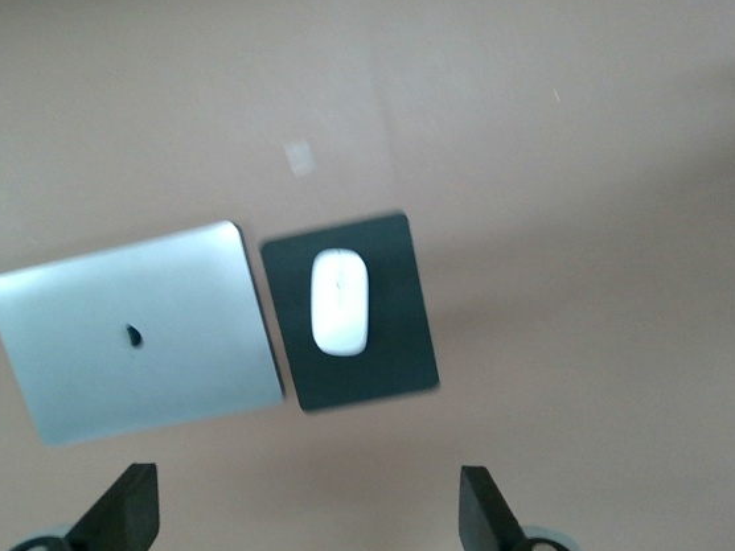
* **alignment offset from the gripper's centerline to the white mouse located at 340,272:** right by 1 cm, up by 4 cm
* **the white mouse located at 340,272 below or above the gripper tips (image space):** above
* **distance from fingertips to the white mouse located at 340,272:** 39 cm
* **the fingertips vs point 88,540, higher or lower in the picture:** higher
